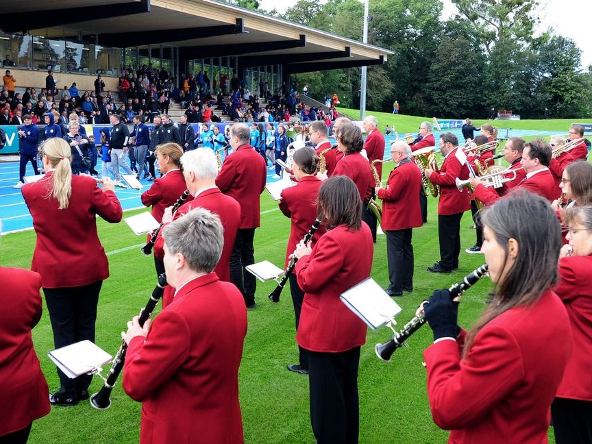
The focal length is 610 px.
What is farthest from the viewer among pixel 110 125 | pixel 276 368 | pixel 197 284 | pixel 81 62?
pixel 81 62

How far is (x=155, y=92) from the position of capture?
1231 inches

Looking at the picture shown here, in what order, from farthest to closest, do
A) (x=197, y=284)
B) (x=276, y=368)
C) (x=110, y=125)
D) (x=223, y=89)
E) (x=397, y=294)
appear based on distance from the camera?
(x=223, y=89) → (x=110, y=125) → (x=397, y=294) → (x=276, y=368) → (x=197, y=284)

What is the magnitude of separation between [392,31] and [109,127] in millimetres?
53763

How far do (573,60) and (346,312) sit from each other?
246ft

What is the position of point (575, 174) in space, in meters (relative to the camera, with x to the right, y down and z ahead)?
(2.08, -0.35, 4.48)

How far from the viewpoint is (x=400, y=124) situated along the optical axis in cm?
5067

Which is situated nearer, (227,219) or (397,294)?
(227,219)

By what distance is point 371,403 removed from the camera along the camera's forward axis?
501 cm

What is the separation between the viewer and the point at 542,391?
82.9 inches

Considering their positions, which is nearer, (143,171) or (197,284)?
(197,284)

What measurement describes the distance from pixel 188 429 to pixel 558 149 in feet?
27.3

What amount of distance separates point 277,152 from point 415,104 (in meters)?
51.3

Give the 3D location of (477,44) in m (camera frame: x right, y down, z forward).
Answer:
(22.13, -21.62, 73.64)

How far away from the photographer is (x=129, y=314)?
7.00m

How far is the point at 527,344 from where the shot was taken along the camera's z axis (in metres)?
2.03

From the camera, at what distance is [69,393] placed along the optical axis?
4.94 meters

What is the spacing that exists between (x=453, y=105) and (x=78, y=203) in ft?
224

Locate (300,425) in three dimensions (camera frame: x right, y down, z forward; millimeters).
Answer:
(35, 1565, 4668)

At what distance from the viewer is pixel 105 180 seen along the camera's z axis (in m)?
4.85

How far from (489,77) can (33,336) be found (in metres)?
69.6

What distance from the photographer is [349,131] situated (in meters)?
7.01
